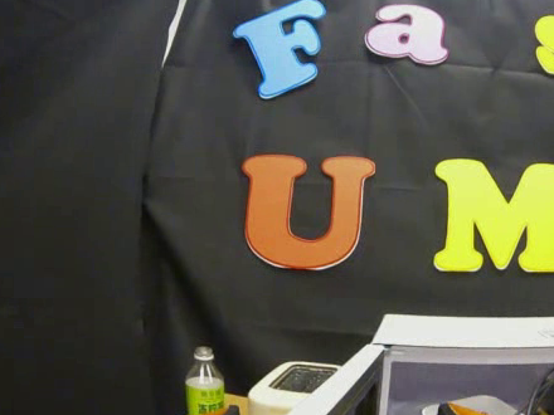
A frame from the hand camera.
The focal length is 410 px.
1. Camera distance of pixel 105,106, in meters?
0.902 meters
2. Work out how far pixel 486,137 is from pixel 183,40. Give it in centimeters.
91.4 centimeters
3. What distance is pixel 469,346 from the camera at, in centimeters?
47.5 centimeters
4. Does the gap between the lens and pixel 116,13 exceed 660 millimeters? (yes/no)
yes
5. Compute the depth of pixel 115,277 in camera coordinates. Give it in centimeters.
91.6 centimeters
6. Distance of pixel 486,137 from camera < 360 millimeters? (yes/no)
no
